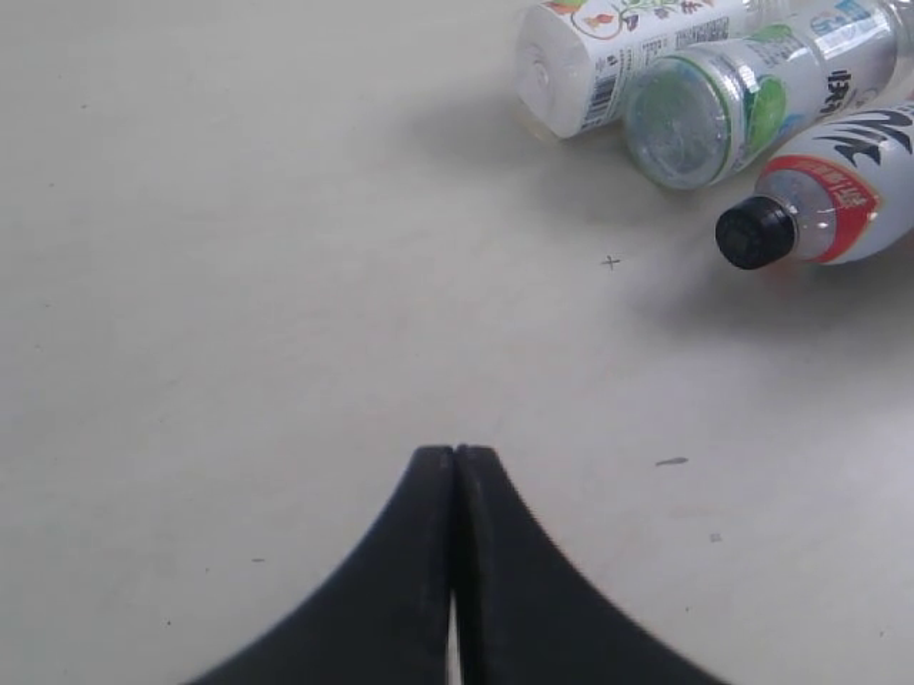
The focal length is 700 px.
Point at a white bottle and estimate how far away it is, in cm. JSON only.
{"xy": [833, 200], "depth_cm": 30.8}
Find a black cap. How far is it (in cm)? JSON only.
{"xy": [757, 231], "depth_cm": 30.7}
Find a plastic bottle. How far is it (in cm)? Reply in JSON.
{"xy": [719, 103], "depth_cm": 32.9}
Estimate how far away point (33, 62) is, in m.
0.409
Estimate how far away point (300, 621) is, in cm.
6.8
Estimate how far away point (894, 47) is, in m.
0.377
